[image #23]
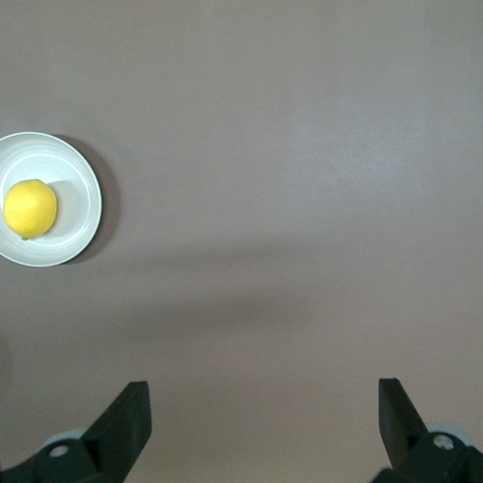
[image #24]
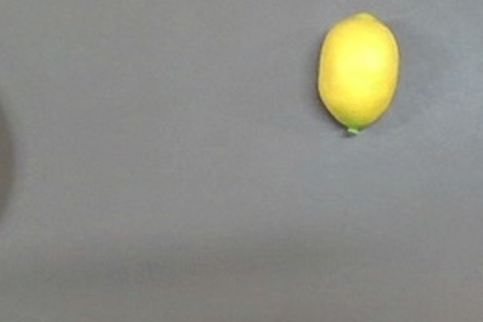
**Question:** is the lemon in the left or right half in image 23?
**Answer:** Left

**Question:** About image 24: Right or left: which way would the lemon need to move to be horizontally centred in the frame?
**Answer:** Left

